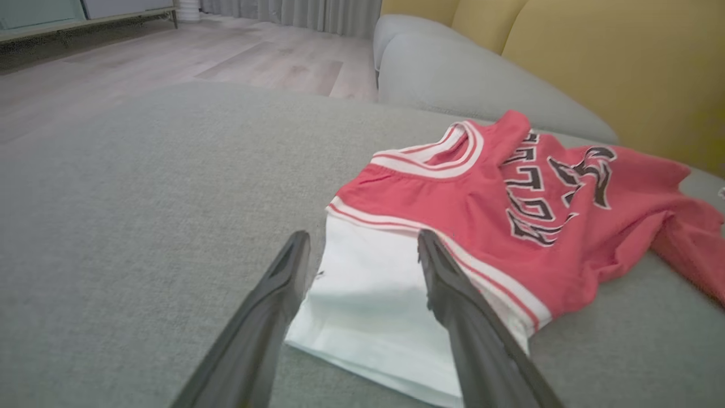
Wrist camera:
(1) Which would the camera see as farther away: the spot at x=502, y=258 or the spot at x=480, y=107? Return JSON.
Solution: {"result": "spot at x=480, y=107"}
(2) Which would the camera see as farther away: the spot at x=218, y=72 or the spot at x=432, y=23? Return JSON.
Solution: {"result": "spot at x=432, y=23"}
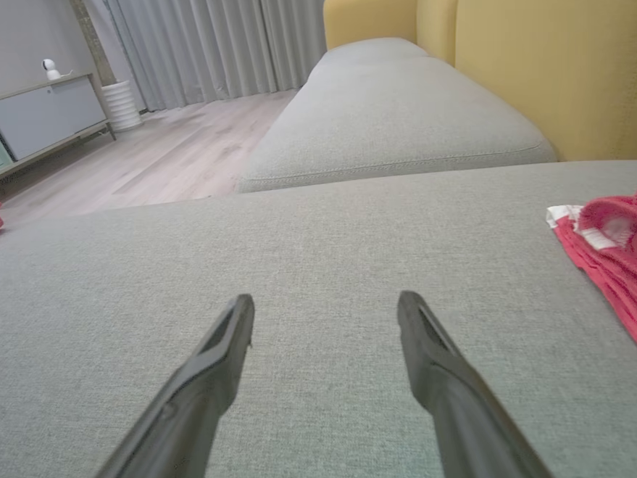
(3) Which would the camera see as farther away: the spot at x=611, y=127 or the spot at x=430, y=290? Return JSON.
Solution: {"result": "spot at x=611, y=127"}
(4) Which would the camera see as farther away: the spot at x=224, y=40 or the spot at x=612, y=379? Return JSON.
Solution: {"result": "spot at x=224, y=40"}
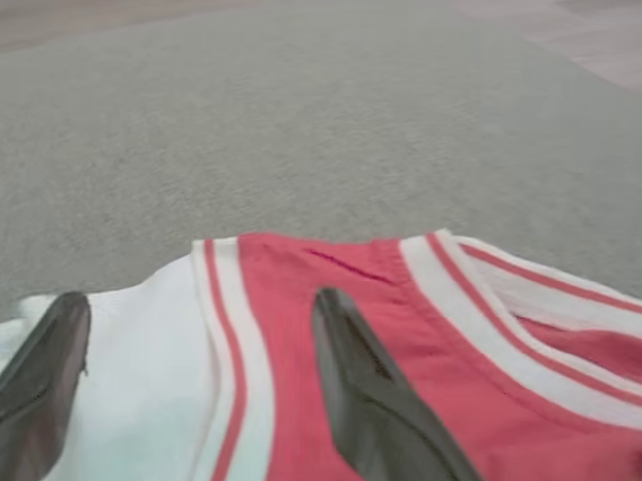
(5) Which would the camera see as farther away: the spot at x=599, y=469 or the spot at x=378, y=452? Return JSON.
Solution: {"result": "spot at x=599, y=469"}
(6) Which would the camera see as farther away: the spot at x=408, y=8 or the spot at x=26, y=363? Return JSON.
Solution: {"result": "spot at x=408, y=8"}
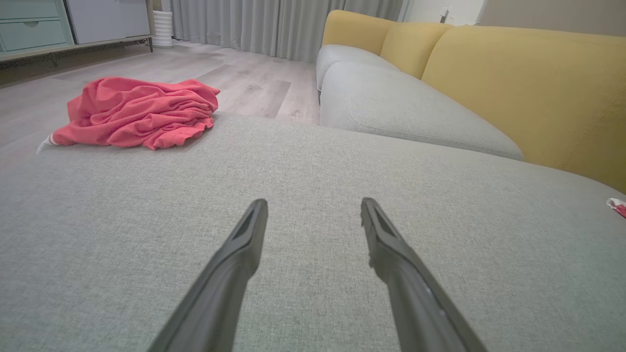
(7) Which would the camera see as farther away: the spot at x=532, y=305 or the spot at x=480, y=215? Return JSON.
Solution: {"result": "spot at x=480, y=215"}
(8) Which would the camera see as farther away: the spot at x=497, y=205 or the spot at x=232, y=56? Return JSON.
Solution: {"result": "spot at x=232, y=56"}
